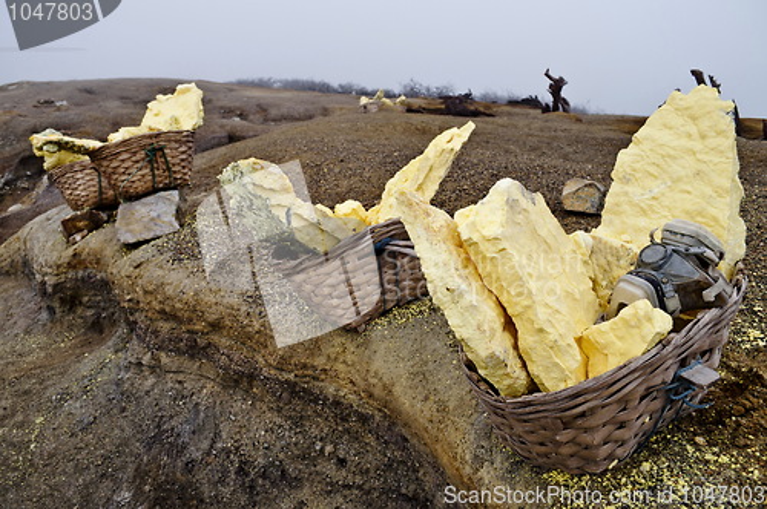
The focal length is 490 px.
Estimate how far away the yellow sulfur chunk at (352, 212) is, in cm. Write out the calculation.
Opposite edges: (334, 207), (368, 215)
Physical size ≈ 17.7 cm
Size in pixels = √((368 − 334)² + (215 − 207)²) = 35 px
Depth = focal length × physical size / size in pixels = 490 × 17.7 / 35 = 247.8 cm
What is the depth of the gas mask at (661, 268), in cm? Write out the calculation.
Opposite edges: (612, 289), (732, 289)
Physical size ≈ 33.0 cm
Size in pixels = 732 − 612 = 120 px
Depth = focal length × physical size / size in pixels = 490 × 33.0 / 120 = 134.8 cm
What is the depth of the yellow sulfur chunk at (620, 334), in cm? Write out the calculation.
Opposite edges: (586, 366), (672, 318)
Physical size ≈ 23.4 cm
Size in pixels = √((672 − 586)² + (366 − 318)²) = 98 px
Depth = focal length × physical size / size in pixels = 490 × 23.4 / 98 = 117.0 cm
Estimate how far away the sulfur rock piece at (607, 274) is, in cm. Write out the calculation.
Opposite edges: (574, 231), (606, 309)
Physical size ≈ 27.1 cm
Size in pixels = √((606 − 574)² + (309 − 231)²) = 84 px
Depth = focal length × physical size / size in pixels = 490 × 27.1 / 84 = 158.1 cm
